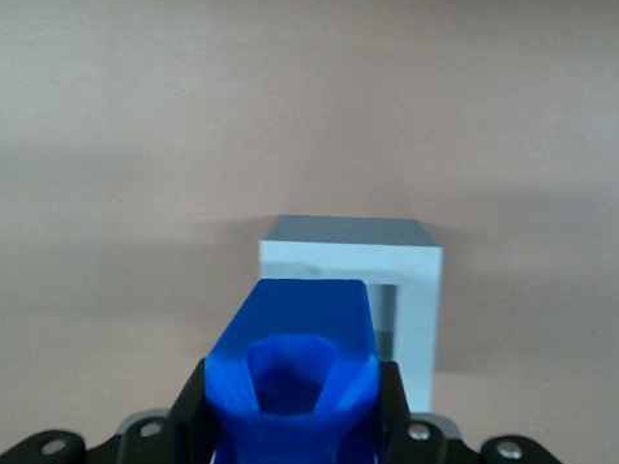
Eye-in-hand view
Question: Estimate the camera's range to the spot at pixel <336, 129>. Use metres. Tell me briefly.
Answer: 0.315 m from the camera.

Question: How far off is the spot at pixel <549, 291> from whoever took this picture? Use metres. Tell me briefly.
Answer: Approximately 0.330 m.

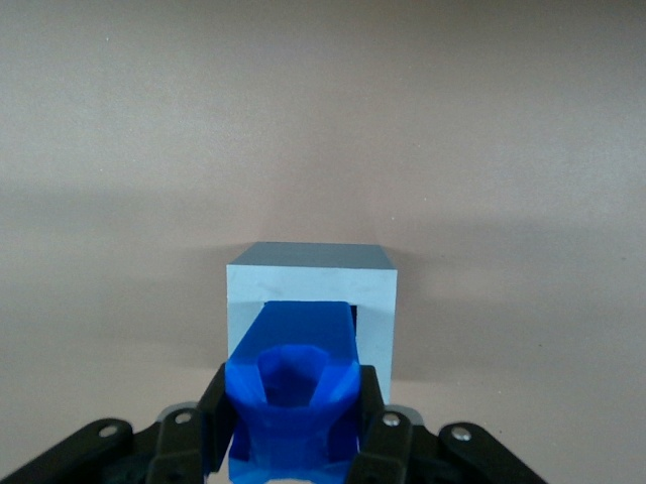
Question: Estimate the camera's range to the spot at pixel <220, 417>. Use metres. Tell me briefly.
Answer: 0.120 m from the camera.

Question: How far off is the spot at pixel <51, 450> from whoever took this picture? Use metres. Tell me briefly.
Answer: Approximately 0.094 m.

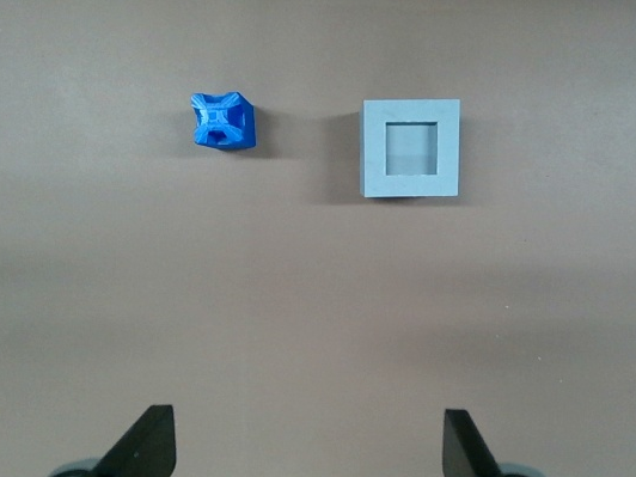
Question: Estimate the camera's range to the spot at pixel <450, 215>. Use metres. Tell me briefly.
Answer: 0.518 m from the camera.

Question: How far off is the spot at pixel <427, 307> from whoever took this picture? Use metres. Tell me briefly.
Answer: Approximately 0.533 m.

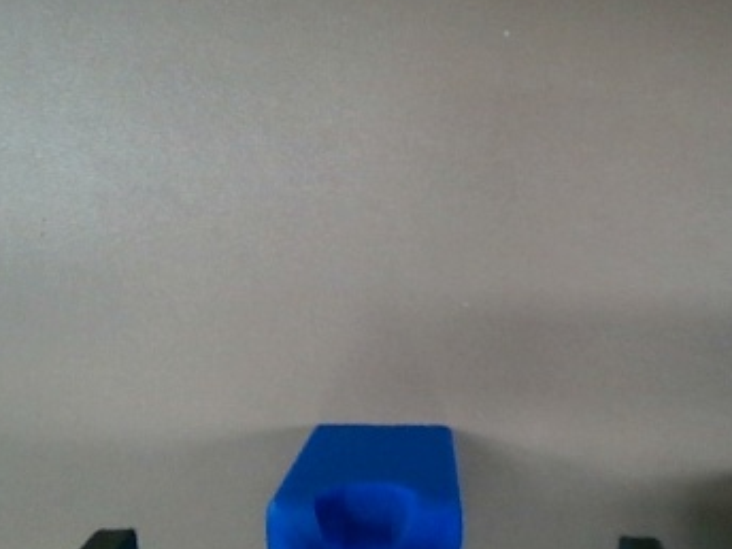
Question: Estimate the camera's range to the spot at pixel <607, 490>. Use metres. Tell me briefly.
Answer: 0.265 m from the camera.

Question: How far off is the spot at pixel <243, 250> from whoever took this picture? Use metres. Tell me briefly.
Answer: Approximately 0.271 m.

